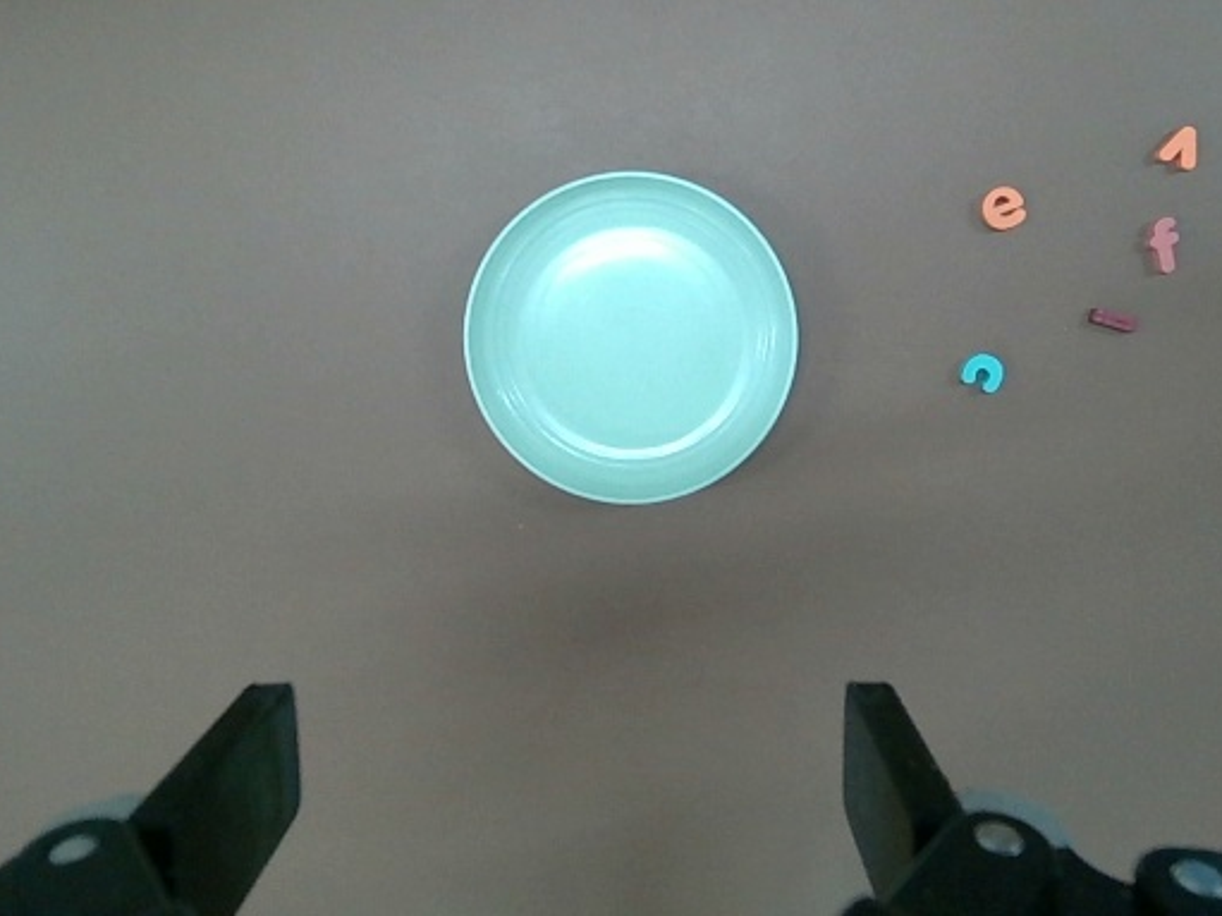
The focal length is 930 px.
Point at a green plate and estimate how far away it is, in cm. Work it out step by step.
Location: (632, 331)
Edge pixels: (513, 220), (746, 454)
Span in the image = sqrt((746 - 513)^2 + (454 - 220)^2) = 330 px
Actual span ≈ 19.7 cm
Depth = focal length * actual span / span in the image = 930 * 19.7 / 330 = 55.5 cm
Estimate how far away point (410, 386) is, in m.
0.577
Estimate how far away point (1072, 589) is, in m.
0.583
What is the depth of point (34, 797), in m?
0.604
